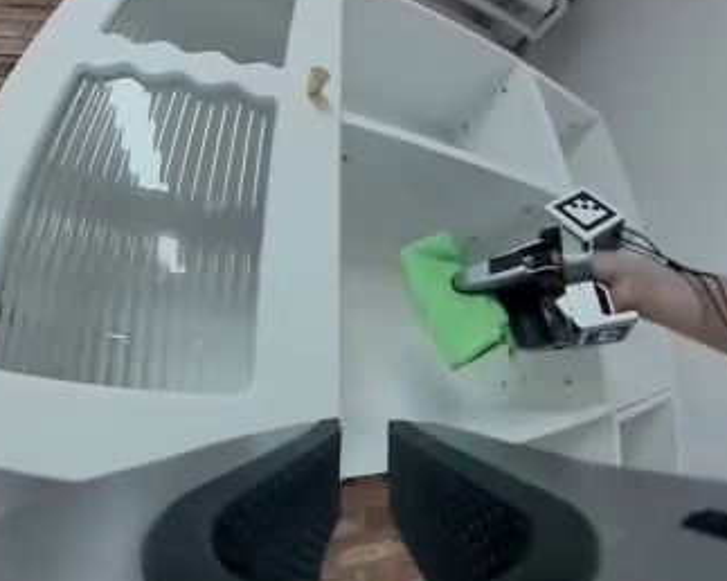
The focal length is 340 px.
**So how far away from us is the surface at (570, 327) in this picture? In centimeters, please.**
30 centimeters

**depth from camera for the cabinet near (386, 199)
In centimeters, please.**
47 centimeters

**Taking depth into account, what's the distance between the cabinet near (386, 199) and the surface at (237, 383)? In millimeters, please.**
338 millimeters

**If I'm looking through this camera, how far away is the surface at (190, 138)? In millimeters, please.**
235 millimeters

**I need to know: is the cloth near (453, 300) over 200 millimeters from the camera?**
yep

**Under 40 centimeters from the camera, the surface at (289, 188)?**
yep

